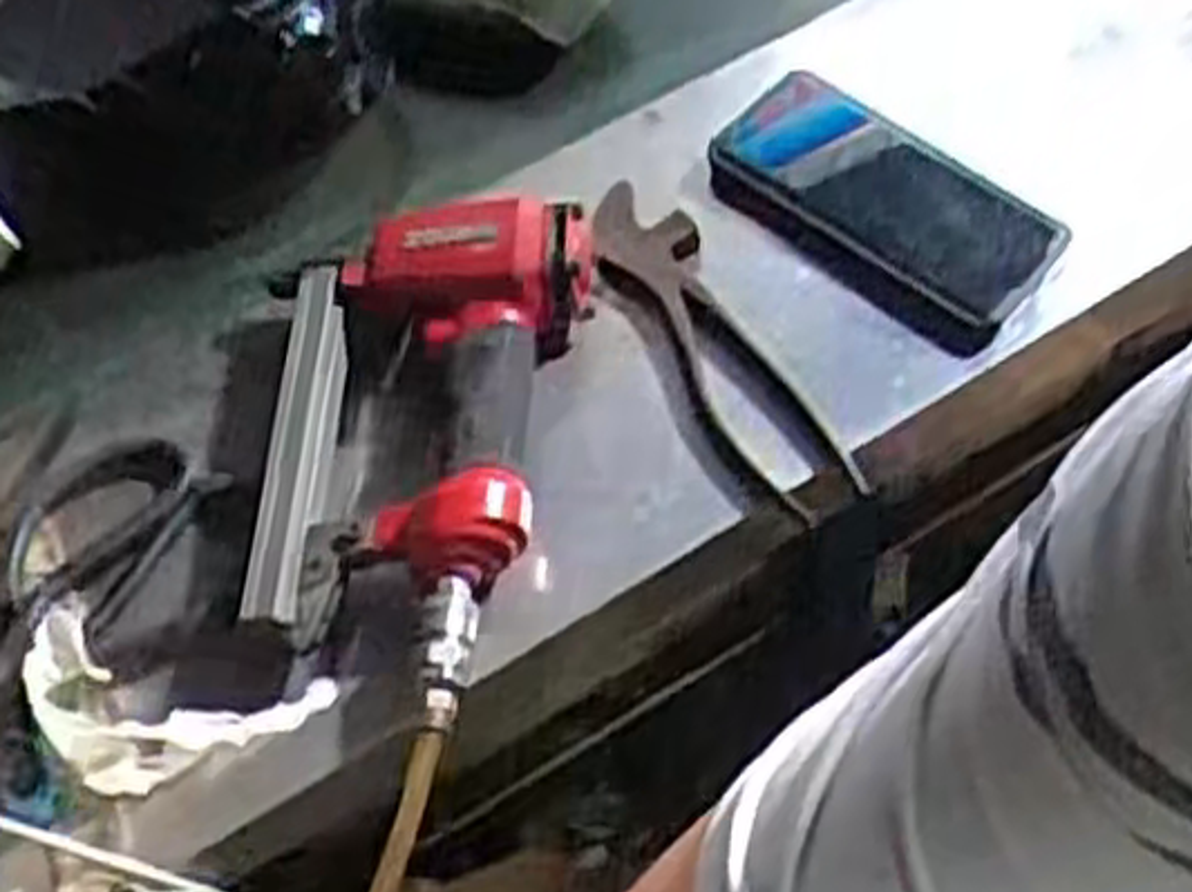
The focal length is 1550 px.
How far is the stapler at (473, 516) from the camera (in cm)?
65.8
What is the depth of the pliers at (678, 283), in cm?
70.4
